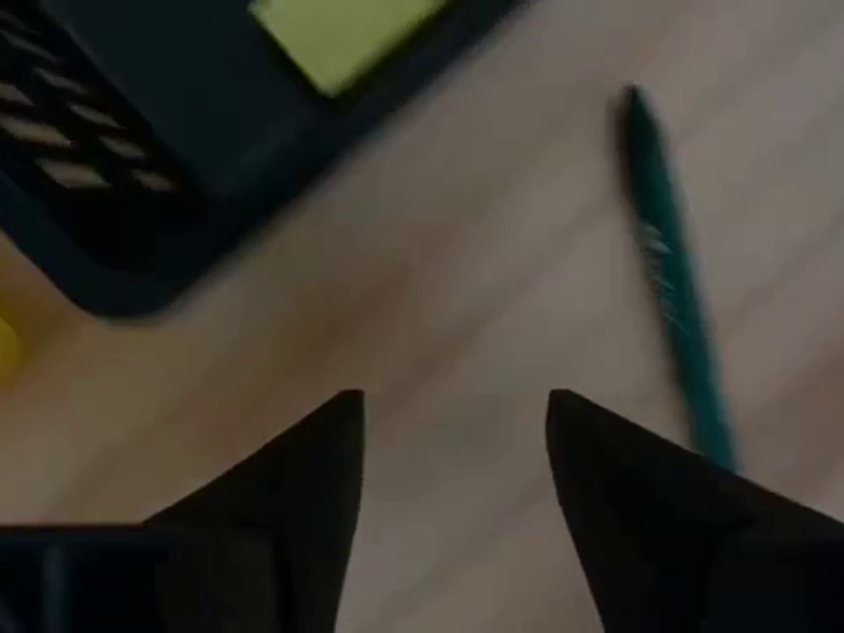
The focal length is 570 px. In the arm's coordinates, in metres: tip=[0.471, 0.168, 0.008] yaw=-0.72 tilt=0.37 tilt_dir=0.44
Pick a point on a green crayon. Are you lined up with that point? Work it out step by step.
Green crayon: pixel (672, 280)
Going straight down, the gripper lands at: (451, 411)
Gap right in the picture: about 0.048 m
Gap up in the picture: about 0.029 m
Picture right, in the arm's axes = (cos(yaw), sin(yaw)) = (cos(-0.72), sin(-0.72)) = (0.752, -0.659)
Picture up, in the arm's axes = (-sin(yaw), cos(yaw)) = (0.659, 0.752)
Move = gap right * picture right + gap up * picture up = 0.048 * (0.752, -0.659) + 0.029 * (0.659, 0.752) = (0.055, -0.010) m
New position = tip + move = (0.471, 0.168) + (0.055, -0.010) = (0.526, 0.158) m
Distance to move = sqrt(0.055^2 + (-0.010)^2) = 0.056 m
Lined up (within 0.02 m)? 0.056 >= 0.02, so no
